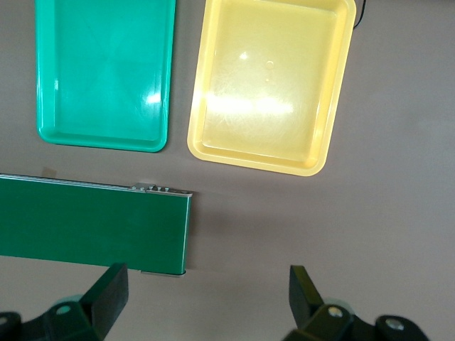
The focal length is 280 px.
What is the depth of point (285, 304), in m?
0.592
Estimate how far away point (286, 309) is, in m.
0.593
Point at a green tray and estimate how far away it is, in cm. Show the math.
Location: (106, 70)
Opposite edges: (36, 76), (170, 76)
Size in the image = 170 - 36 = 134 px
Actual size: about 25.3 cm
Distance = focal length * actual size / size in the image = 280 * 25.3 / 134 = 52.9 cm
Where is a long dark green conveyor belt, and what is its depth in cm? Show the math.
Location: (92, 224)
Opposite edges: (88, 264), (96, 183)
Size in the image = sqrt((96 - 88)^2 + (264 - 183)^2) = 81 px
Actual size: about 15.5 cm
Distance = focal length * actual size / size in the image = 280 * 15.5 / 81 = 53.6 cm
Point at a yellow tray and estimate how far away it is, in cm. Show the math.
Location: (270, 85)
Opposite edges: (196, 70), (339, 90)
Size in the image = sqrt((339 - 196)^2 + (90 - 70)^2) = 144 px
Actual size: about 26.3 cm
Distance = focal length * actual size / size in the image = 280 * 26.3 / 144 = 51.1 cm
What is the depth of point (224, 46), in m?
0.519
